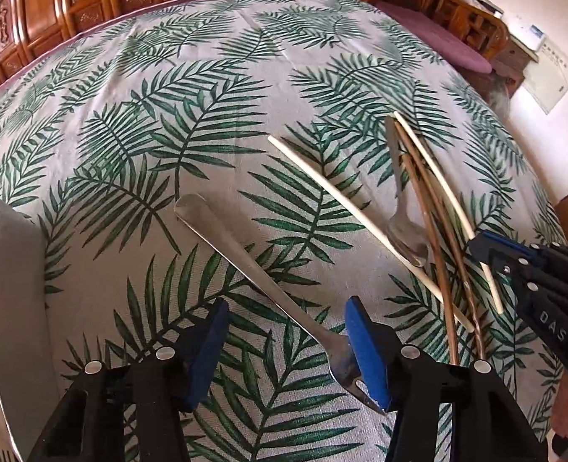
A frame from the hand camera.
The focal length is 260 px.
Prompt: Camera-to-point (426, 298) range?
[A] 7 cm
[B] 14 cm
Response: B

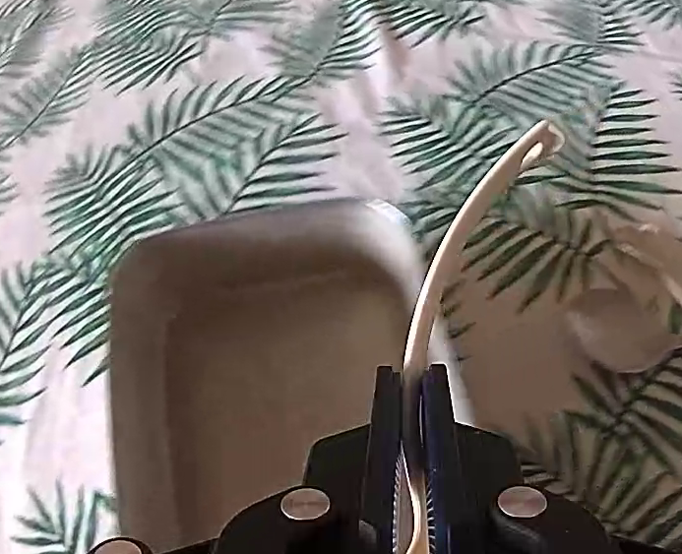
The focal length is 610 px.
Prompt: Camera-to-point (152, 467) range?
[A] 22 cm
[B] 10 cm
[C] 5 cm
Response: A

